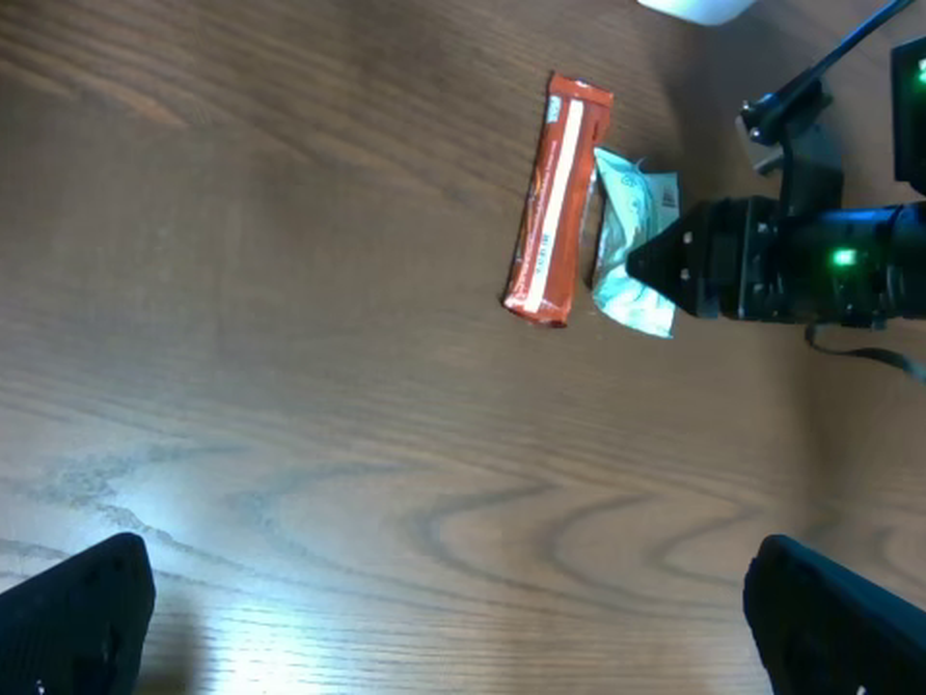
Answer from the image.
the pale green packet at column 643, row 194 distance from fingertips (centimeters): 41
the orange snack packet at column 541, row 290 distance from fingertips (centimeters): 36
